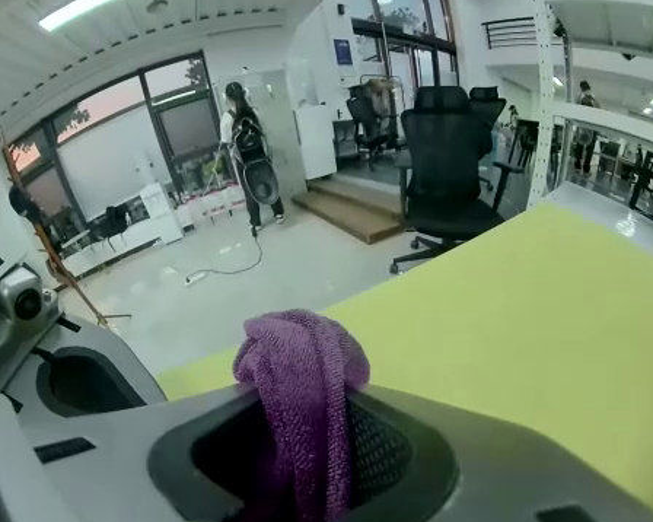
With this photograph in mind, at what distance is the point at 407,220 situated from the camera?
1.252 meters

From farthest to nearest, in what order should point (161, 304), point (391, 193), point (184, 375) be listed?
1. point (391, 193)
2. point (161, 304)
3. point (184, 375)

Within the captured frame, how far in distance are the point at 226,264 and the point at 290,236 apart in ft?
2.338

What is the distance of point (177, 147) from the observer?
2730 mm

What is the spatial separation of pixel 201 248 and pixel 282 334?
2.739 meters

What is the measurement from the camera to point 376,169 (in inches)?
125.59

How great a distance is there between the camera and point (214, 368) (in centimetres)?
18.0

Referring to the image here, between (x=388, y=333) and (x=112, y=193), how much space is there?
13.771 feet

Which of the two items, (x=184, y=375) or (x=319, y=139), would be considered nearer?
(x=184, y=375)

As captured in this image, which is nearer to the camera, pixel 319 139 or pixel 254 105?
pixel 254 105

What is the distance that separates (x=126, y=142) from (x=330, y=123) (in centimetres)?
305.6

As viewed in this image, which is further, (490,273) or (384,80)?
(384,80)

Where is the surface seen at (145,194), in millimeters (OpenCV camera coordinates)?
(-2352, -909, 2288)

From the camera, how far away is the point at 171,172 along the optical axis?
2807 mm

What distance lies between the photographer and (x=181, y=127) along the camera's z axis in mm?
2635

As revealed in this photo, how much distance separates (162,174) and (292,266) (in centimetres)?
277.3

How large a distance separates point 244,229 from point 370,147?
6.975ft

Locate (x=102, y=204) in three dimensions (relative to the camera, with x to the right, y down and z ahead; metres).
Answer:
(-3.485, -0.948, 2.428)

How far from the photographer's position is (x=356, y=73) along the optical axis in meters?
3.148

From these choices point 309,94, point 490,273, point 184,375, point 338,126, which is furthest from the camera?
point 338,126

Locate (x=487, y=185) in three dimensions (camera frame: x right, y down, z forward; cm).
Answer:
(159.6, -74.6, 190.2)

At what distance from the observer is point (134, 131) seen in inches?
90.48

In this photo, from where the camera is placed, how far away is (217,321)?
1428 mm
